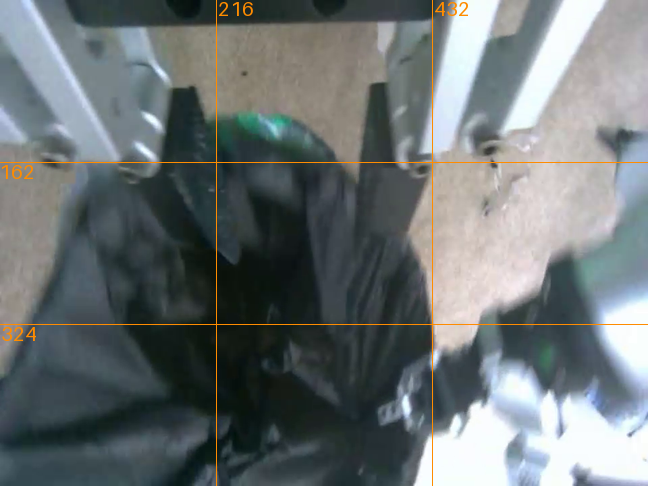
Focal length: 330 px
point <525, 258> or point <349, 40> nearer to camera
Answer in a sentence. It looks like point <349, 40> is nearer.
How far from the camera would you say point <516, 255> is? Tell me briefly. Roughly 36.0 inches.
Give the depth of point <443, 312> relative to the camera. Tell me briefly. Depth: 35.6 inches.
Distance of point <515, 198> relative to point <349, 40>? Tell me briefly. Roughly 21.6 inches.
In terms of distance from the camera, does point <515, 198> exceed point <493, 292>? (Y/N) N
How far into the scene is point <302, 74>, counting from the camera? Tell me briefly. Estimated at 19.9 inches.
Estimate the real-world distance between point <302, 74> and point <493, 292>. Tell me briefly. Roughly 29.6 inches.
